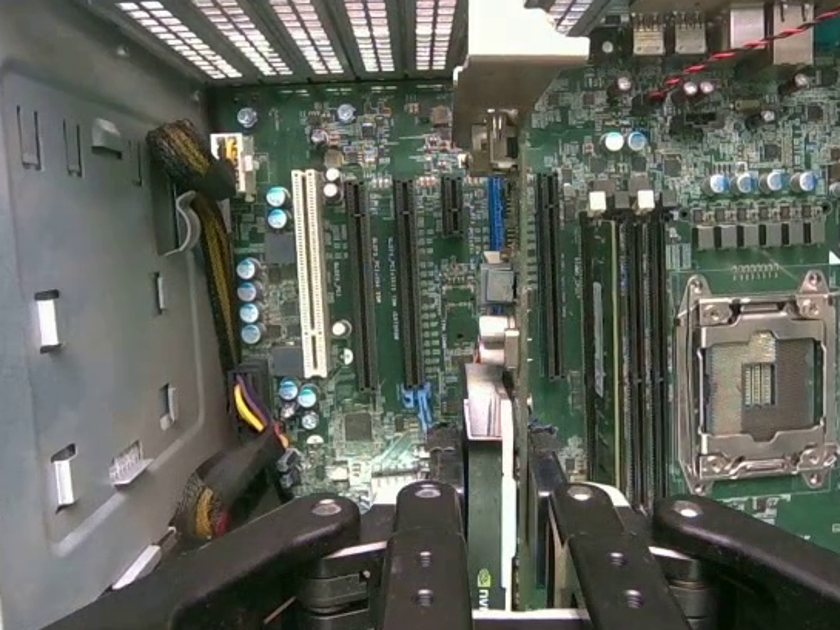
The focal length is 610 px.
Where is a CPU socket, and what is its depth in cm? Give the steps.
Position in the image: (757, 402)
Opposite edges: (752, 296), (758, 475)
Size in the image = √((758 - 752)² + (475 - 296)²) = 179 px
Actual size ≈ 8.2 cm
Depth = focal length × actual size / size in the image = 610 × 8.2 / 179 = 27.9 cm
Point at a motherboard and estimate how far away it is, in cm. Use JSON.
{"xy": [698, 231], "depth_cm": 26.7}
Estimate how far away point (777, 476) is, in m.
0.279
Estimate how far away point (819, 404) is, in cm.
27.7
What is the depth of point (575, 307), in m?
0.268
